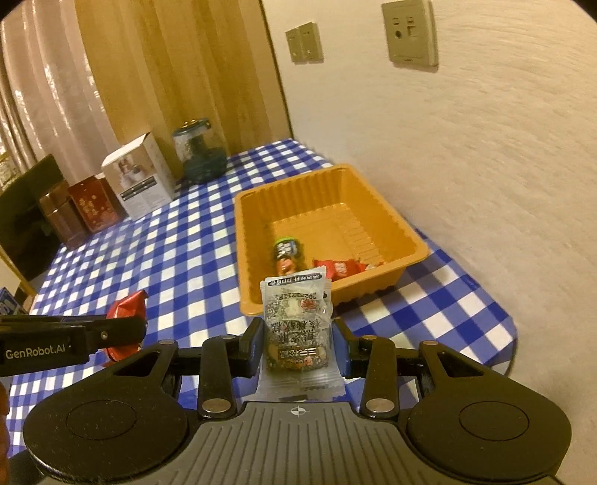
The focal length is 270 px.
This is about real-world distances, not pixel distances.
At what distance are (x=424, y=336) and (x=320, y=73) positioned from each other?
519mm

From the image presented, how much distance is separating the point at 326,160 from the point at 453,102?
42.8 centimetres

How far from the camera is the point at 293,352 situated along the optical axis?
0.432 ft

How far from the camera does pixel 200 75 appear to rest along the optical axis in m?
0.620

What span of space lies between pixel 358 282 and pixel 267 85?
0.697 metres

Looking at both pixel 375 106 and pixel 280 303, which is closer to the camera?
pixel 280 303

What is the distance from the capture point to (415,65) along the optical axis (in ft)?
0.835

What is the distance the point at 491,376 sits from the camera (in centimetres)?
6.0

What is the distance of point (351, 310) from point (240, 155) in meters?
0.646

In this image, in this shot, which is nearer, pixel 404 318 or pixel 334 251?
pixel 404 318

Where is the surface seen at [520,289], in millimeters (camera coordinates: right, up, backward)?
(251, -35, -238)

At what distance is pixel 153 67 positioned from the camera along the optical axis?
55.3 cm

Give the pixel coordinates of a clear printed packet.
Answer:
[296,332]

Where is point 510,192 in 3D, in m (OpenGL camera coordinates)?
(0.216, 0.066, -0.216)

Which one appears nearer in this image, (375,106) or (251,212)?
(375,106)

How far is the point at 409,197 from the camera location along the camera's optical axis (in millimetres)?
401

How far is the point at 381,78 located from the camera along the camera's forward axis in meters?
0.327

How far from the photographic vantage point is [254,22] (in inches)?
22.43
